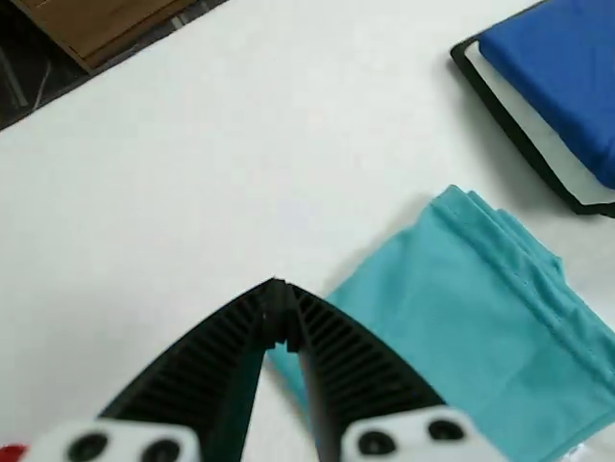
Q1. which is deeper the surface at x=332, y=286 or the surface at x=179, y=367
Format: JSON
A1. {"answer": "surface at x=332, y=286"}

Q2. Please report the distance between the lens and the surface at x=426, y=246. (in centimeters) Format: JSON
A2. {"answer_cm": 26.5}

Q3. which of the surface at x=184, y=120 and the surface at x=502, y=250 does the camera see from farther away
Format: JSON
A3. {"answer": "surface at x=184, y=120"}

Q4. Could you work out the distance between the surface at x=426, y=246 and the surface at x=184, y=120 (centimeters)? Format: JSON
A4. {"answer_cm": 19.3}

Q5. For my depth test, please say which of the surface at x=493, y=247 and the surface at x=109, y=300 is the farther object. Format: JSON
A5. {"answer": "surface at x=109, y=300"}

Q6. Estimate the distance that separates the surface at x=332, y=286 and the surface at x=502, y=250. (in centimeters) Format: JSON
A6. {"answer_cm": 10.4}

